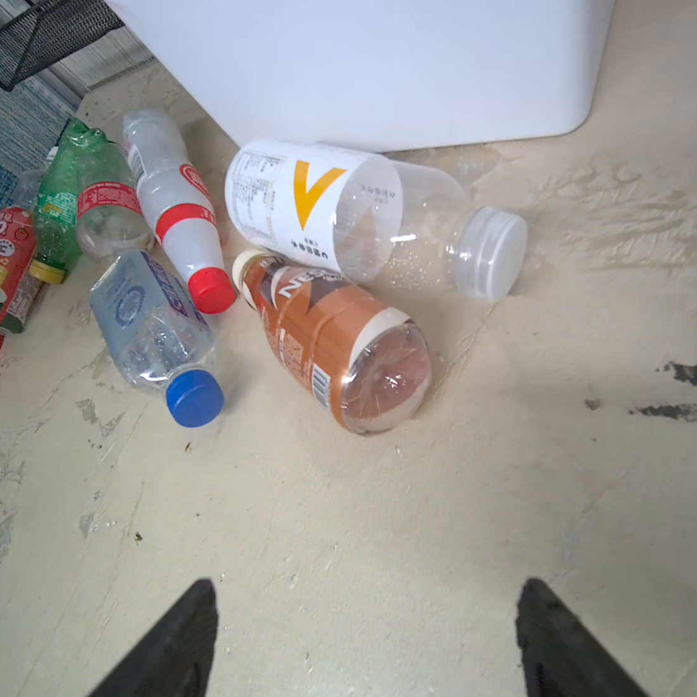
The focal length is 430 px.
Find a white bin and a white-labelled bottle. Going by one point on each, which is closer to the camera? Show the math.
White bin: at (397, 73), depth ≈ 23.9 cm
White-labelled bottle: at (170, 189), depth ≈ 33.6 cm
Compare the depths: 23.9 < 33.6
Answer: white bin
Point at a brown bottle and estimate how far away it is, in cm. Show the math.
Location: (351, 346)
Opposite edges: (289, 371), (369, 293)
Size in the image = √((369 − 289)² + (371 − 293)²) = 112 px
Real size ≈ 5.4 cm
Depth = focal length × real size / size in the image = 430 × 5.4 / 112 = 20.7 cm
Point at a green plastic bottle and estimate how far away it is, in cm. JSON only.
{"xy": [57, 251], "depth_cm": 45.6}
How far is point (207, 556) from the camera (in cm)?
26.2
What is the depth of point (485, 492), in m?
0.201
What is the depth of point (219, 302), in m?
0.324
